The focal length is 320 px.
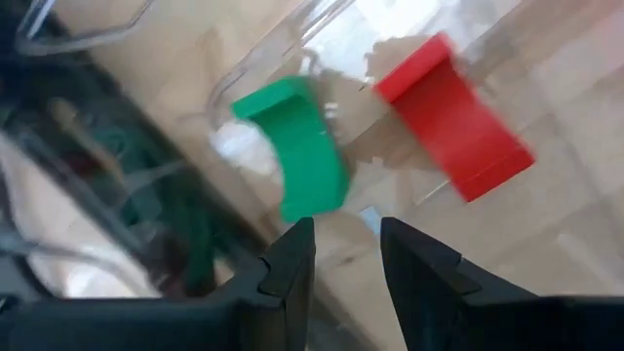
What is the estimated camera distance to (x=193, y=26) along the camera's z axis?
16.4 centimetres

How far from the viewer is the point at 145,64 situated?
177mm

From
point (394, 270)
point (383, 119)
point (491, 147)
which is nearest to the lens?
point (394, 270)

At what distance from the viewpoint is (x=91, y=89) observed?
0.570 ft

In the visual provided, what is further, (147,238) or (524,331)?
(147,238)

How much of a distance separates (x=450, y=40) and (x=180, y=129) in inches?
5.92

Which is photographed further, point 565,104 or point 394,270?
point 565,104

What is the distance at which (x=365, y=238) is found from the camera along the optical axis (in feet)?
0.597

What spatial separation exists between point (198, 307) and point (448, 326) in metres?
0.049

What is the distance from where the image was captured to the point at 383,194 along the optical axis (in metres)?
0.171

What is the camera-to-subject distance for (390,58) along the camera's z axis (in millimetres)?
148

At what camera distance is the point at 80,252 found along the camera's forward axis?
222 millimetres

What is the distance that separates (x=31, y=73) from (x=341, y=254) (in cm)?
20.0

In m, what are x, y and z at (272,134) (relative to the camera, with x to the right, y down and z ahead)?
(-0.020, -0.021, 0.148)

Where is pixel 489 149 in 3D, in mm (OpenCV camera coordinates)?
(69, -12, 124)

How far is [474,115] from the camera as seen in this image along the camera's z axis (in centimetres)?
12.5

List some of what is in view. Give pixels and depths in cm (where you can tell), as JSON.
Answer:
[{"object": "green arch block", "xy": [301, 157], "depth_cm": 15.1}, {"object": "red arch block", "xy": [453, 117]}]

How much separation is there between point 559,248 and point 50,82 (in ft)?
0.945
